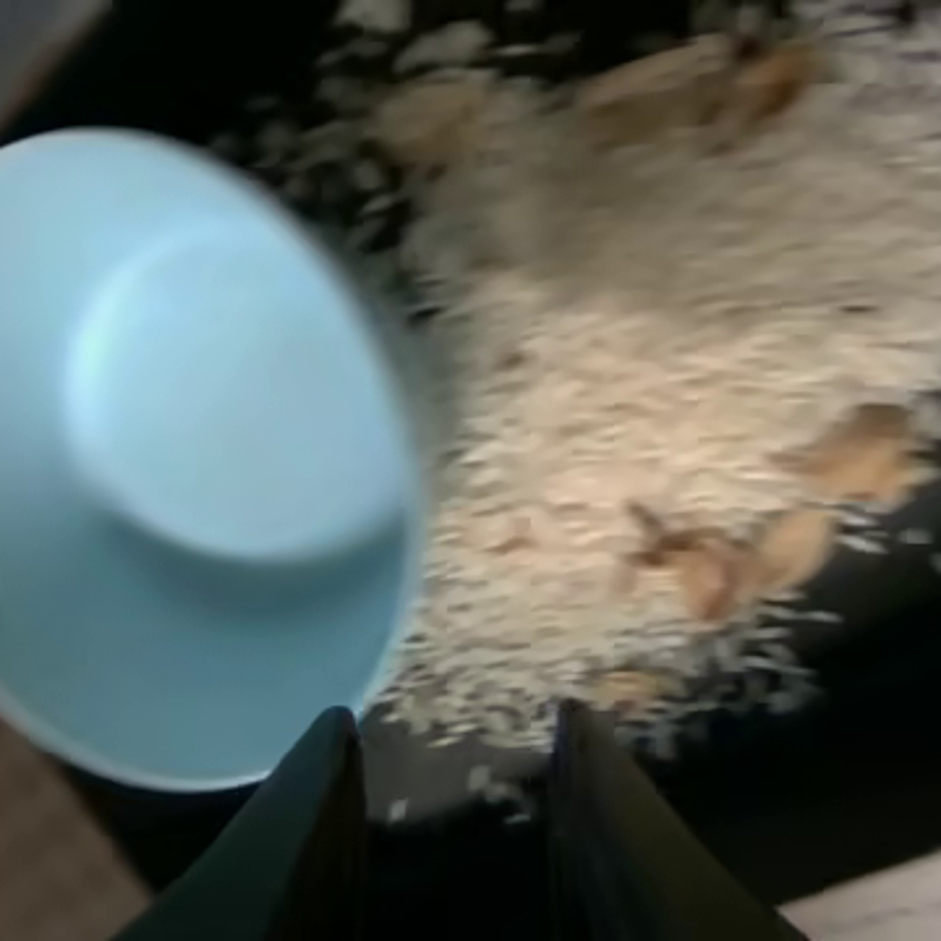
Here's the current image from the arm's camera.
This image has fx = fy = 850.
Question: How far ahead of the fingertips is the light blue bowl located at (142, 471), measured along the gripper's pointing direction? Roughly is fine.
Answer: ~11 cm

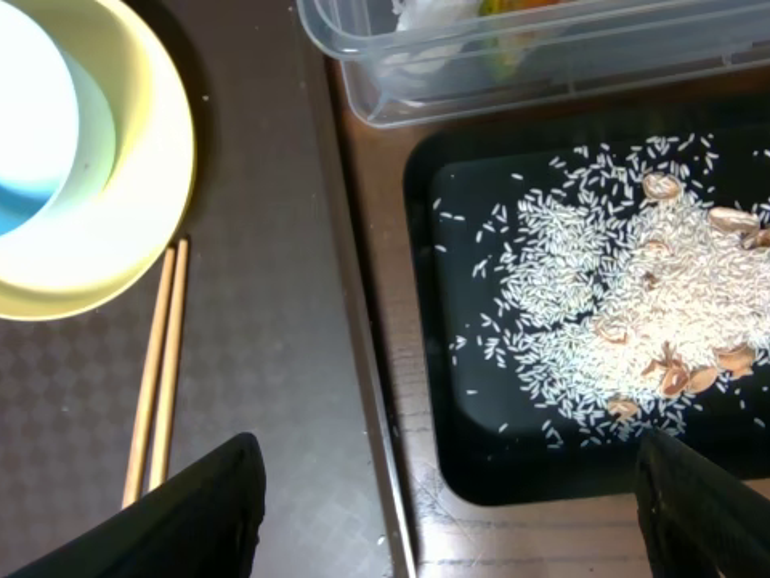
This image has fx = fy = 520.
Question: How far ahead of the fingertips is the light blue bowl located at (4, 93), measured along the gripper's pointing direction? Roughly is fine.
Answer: ~24 cm

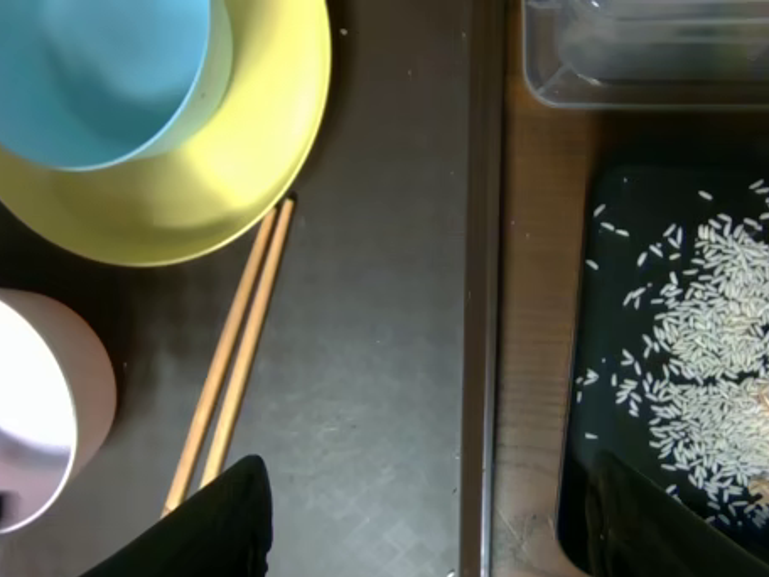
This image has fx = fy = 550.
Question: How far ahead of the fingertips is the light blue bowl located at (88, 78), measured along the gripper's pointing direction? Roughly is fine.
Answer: ~21 cm

